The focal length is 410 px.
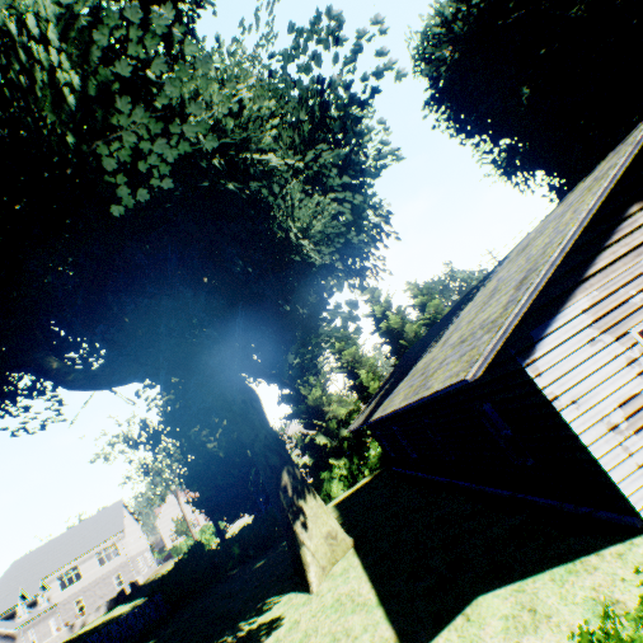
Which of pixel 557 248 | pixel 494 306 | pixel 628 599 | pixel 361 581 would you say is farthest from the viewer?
pixel 361 581

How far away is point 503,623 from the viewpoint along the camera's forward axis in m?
6.86

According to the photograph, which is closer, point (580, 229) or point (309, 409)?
point (580, 229)

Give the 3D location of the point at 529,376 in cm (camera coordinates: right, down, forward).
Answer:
(376, 101, 775)

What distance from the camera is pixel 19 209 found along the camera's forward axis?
12.3 m

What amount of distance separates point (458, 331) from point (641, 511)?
18.8ft

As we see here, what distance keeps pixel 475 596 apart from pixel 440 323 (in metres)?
13.0

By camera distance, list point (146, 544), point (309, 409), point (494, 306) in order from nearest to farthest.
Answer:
1. point (494, 306)
2. point (309, 409)
3. point (146, 544)

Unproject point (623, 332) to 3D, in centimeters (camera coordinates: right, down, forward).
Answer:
(558, 20, 803)

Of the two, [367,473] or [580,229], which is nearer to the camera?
[580,229]

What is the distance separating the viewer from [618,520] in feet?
24.6

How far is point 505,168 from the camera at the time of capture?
3137 centimetres

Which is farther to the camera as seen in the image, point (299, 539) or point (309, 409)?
point (309, 409)

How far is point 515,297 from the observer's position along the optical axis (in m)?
7.83

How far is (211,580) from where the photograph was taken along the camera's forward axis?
85.7 feet

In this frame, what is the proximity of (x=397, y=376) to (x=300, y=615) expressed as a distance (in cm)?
1117

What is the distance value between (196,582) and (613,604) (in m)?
26.8

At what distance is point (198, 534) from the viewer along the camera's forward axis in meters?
75.1

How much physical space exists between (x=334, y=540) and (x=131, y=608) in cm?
3089

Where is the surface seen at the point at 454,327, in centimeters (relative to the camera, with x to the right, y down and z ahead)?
(418, 18, 1336)

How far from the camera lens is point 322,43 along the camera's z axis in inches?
584

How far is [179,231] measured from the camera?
13425 millimetres

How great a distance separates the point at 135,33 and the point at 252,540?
94.2 feet
